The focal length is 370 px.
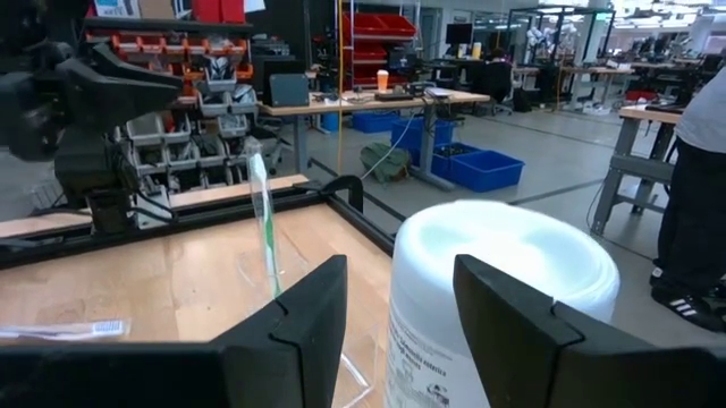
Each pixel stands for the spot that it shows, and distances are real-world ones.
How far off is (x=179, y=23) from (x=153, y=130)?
0.56m

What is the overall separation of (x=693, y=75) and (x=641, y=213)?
3.491 feet

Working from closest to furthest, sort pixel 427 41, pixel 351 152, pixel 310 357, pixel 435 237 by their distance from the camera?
pixel 310 357 → pixel 435 237 → pixel 351 152 → pixel 427 41

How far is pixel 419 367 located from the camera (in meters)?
0.17

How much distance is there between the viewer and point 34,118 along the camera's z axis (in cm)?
24.8

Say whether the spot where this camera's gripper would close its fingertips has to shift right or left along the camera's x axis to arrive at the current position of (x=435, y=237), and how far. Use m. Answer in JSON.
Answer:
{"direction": "right", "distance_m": 0.026}

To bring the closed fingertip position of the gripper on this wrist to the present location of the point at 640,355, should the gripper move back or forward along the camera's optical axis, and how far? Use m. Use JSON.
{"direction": "back", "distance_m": 0.067}

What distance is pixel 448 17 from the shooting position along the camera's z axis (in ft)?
16.96

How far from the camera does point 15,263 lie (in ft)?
1.69

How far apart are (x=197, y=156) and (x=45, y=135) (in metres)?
1.96

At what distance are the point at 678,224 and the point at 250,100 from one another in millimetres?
2272

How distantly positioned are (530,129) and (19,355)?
5.62 m

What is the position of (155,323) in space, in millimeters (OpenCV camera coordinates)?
(-242, 137, 422)

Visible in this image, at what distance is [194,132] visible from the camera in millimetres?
2077

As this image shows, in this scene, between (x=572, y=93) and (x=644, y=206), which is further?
(x=572, y=93)

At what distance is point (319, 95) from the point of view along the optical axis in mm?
2468

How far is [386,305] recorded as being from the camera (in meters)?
0.46

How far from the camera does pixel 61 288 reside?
1.561 feet

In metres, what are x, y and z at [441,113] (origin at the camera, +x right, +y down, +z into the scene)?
(0.675, -0.802, 3.192)

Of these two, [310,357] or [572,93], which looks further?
[572,93]

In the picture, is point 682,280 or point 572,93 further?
point 572,93

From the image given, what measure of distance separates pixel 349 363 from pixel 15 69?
15.08 inches

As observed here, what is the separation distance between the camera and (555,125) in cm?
520.2

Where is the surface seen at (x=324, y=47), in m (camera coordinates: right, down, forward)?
(-0.448, -1.804, 4.147)

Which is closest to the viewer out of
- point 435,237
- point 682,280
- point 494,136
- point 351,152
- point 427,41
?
point 435,237

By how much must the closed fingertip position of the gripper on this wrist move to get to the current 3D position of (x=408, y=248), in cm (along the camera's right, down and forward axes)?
(1.1, 0.2, 6.9)

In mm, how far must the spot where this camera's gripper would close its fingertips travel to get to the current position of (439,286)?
55
